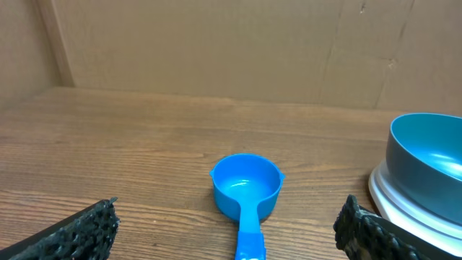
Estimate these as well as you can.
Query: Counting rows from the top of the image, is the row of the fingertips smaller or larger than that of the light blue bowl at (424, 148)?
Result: Larger.
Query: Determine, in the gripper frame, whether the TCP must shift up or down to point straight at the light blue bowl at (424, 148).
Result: Down.
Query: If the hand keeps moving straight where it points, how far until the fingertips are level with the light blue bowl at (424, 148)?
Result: 22.3cm.
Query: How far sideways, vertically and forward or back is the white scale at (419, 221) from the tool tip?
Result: Right by 21.3cm, then down by 13.6cm, then forward by 12.0cm.
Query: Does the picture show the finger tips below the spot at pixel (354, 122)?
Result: Yes.
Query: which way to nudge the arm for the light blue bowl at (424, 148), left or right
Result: Right.
